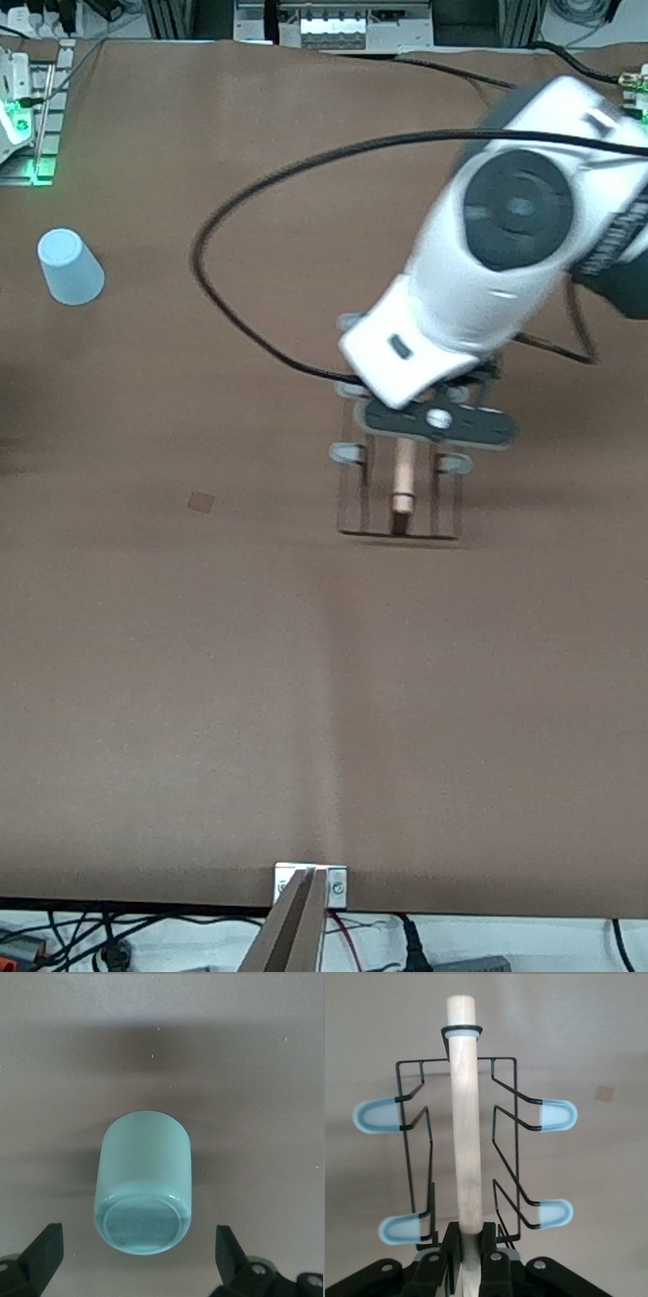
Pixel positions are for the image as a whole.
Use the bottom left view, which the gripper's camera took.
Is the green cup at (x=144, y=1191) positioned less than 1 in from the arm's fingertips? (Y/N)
N
